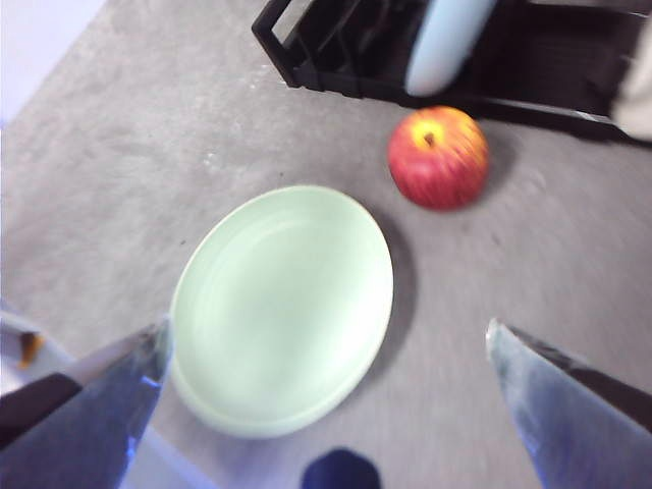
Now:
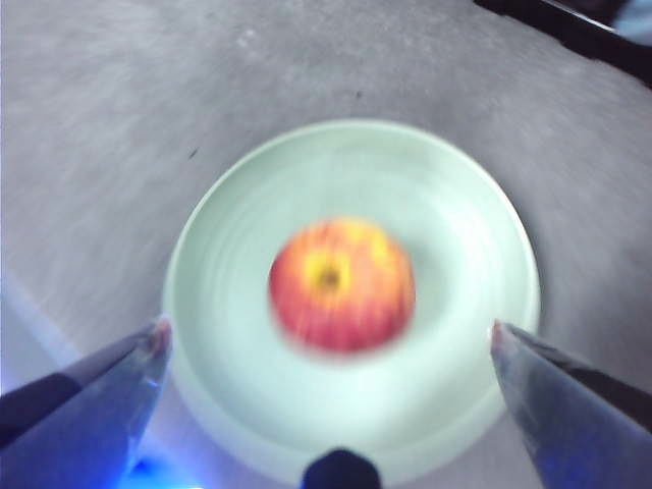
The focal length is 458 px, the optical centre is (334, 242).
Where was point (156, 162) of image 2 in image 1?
[160, 254]
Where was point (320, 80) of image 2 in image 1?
[256, 172]
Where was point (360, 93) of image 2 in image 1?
[282, 173]
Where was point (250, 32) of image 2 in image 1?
[210, 154]
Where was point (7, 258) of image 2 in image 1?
[74, 342]
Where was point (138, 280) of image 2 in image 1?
hidden
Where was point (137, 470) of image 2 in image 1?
on the gripper
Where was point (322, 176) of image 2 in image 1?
[264, 233]
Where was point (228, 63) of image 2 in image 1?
[198, 178]
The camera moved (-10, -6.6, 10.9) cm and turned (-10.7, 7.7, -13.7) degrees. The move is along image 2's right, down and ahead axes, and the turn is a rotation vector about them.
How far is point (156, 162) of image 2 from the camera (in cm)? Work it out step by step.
In image 1: (160, 254)
Lens distortion: small
Corrected for the turn = (160, 254) rotated by (10.7, -7.7, 13.7) degrees = (94, 113)
Shift in x = 94 - 156 = -62 px
Pixels from centre = 94 - 334 = -240 px
Depth = (focal length * move right - pixels from centre * move ahead) / shift = (458 * (-10) - (-240) * 10.9) / (-62) = (-4580 - (-2616)) / (-62) = -1964 / (-62) = 31.7 cm
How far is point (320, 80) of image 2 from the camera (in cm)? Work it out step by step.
In image 1: (256, 172)
Lens distortion: small
Corrected for the turn = (256, 172) rotated by (10.7, -7.7, 13.7) degrees = (217, 52)
Shift in x = 217 - 320 = -103 px
Pixels from centre = 217 - 334 = -117 px
Depth = (focal length * move right - pixels from centre * move ahead) / shift = (458 * (-10) - (-117) * 10.9) / (-103) = (-4580 - (-1275.3)) / (-103) = -3304.7 / (-103) = 32.1 cm
